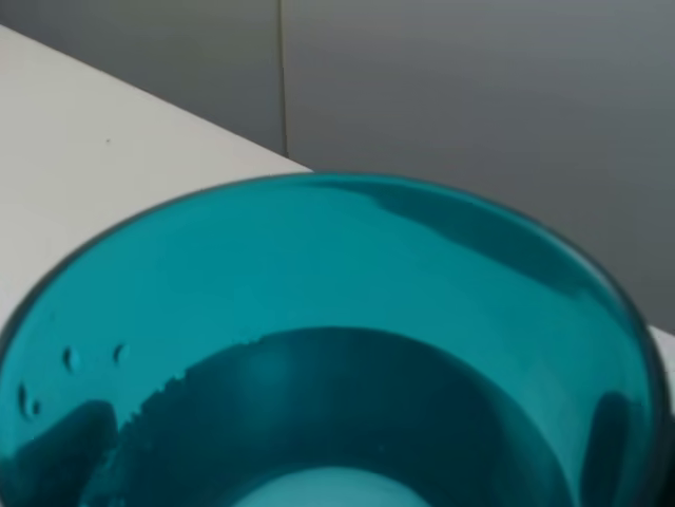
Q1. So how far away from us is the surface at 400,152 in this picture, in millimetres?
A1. 409 mm

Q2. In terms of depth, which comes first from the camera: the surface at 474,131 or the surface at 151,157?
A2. the surface at 151,157

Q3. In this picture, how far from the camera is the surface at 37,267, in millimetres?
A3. 253 mm

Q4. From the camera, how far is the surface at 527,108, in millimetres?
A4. 345 mm

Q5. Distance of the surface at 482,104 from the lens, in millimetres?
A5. 359 mm

